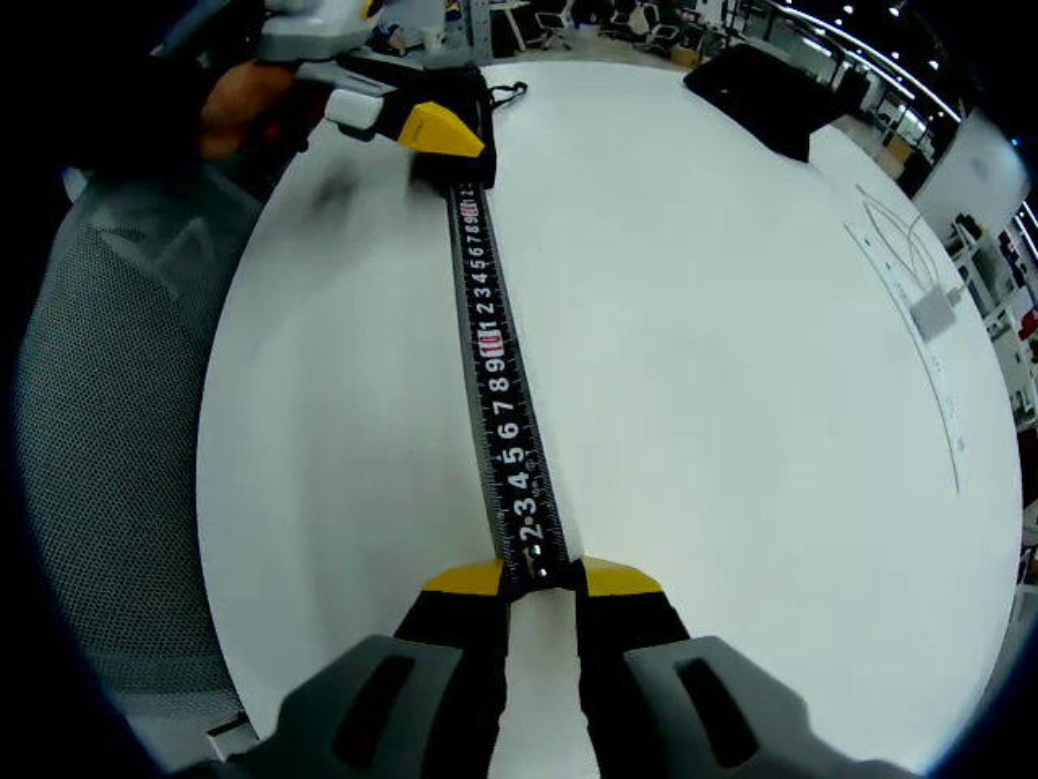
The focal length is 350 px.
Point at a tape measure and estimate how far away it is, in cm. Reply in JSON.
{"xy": [510, 450], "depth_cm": 12.9}
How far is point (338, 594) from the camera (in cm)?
11.8
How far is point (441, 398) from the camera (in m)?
0.150
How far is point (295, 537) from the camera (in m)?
0.127
